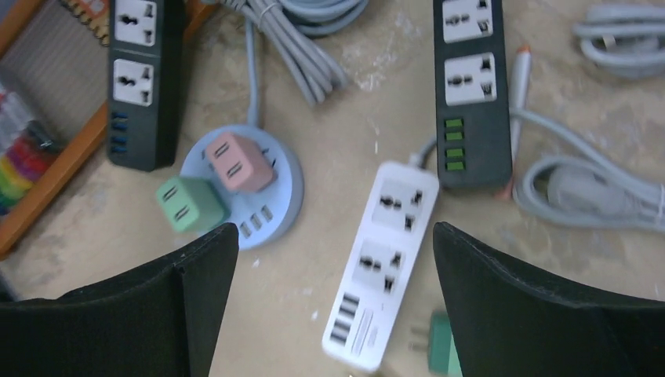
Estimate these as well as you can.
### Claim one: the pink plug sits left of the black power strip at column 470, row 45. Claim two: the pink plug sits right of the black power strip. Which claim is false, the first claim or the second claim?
the second claim

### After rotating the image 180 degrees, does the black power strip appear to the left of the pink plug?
yes

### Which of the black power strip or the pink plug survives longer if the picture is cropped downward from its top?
the pink plug

